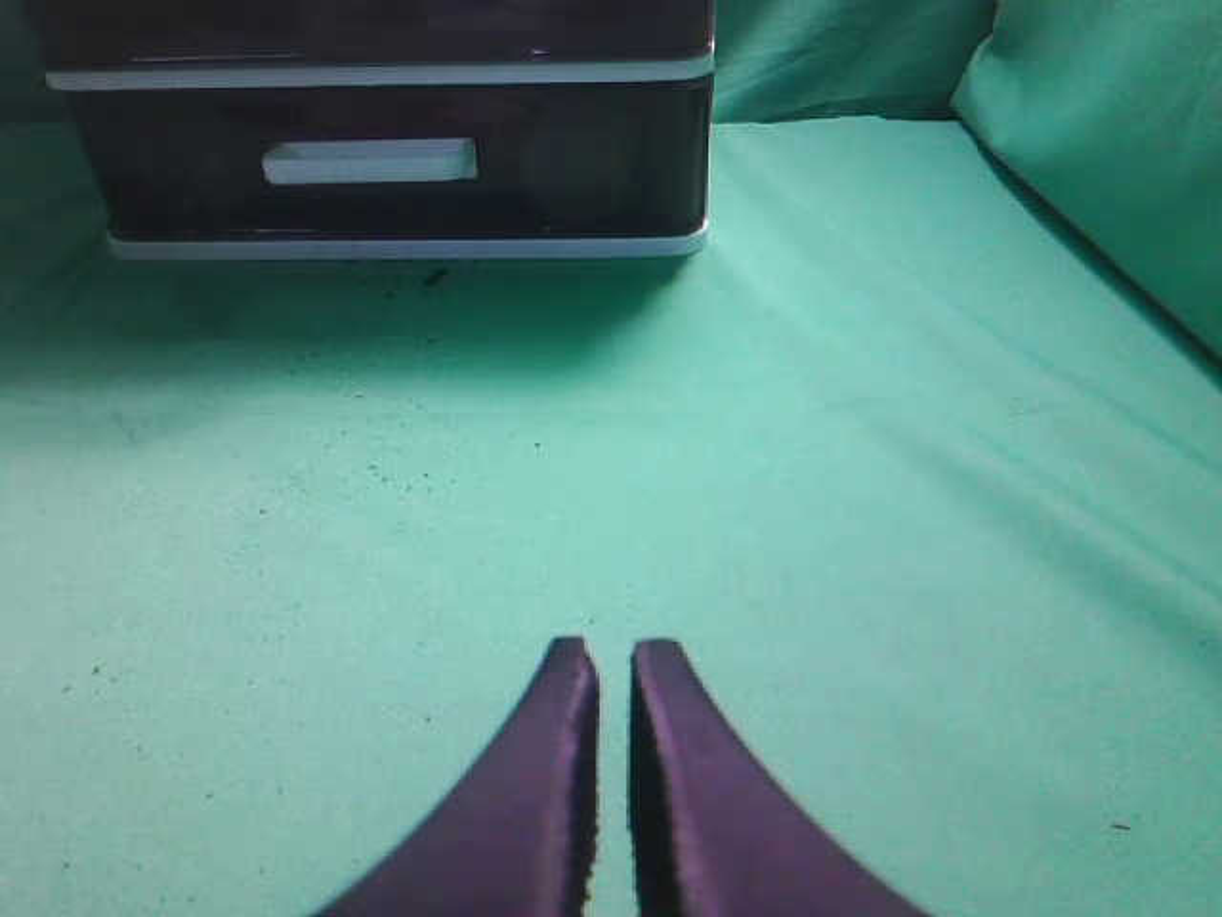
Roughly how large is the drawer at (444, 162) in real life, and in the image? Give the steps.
True size ≈ 32.2 cm
Opposite edges: (96, 171), (707, 156)
Apparent size = sqrt((707 - 96)^2 + (171 - 156)^2) = 611 px
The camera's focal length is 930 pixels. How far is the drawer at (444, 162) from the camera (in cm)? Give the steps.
Depth = focal length * true size / apparent size = 930 * 32.2 / 611 = 49.0 cm
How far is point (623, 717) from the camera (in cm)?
26.5
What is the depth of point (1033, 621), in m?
0.29
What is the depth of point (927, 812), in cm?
24.1
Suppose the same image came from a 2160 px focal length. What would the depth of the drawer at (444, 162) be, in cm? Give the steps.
Depth = focal length * true size / apparent size = 2160 * 32.2 / 611 = 113.8 cm
